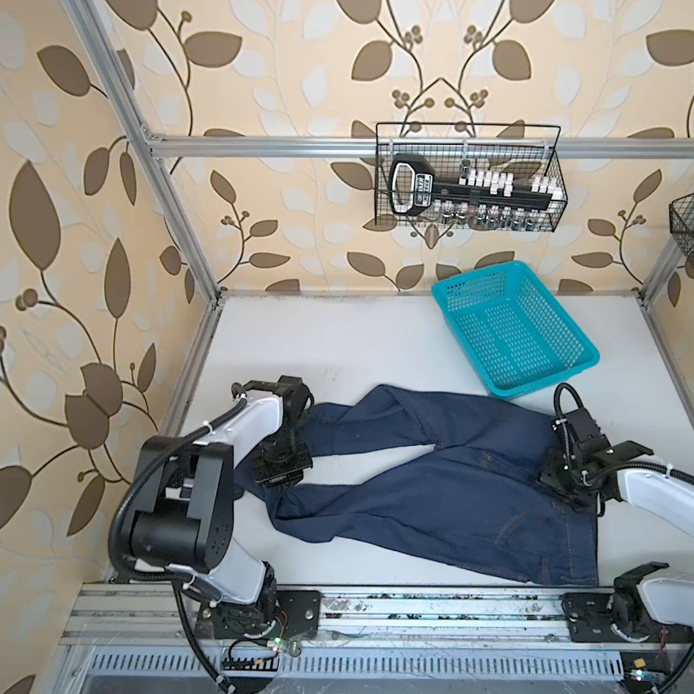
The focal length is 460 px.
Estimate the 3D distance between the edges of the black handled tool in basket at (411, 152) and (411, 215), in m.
0.117
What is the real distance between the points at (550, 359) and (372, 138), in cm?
63.7
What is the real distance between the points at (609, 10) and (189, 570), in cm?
101.8
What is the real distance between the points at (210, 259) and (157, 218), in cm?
17.5
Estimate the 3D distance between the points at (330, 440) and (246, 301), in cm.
48.5
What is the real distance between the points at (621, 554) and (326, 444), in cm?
59.4
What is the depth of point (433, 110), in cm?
89.1
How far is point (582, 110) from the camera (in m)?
0.893
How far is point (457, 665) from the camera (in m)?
0.719
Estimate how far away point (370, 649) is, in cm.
72.9
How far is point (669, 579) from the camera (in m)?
0.609
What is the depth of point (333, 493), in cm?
86.1
